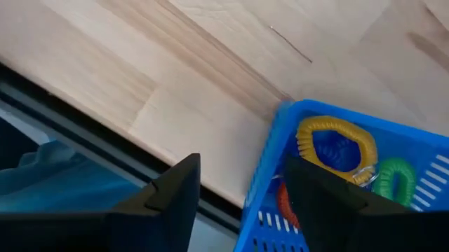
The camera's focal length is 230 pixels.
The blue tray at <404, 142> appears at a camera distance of 0.171 metres.
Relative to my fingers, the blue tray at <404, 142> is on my right.
